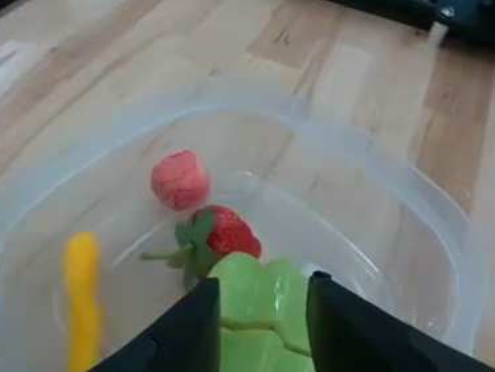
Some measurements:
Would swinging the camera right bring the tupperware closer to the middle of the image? Yes.
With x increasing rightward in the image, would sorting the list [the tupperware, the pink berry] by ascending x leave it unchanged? No.
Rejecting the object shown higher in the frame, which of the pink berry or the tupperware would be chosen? The tupperware.
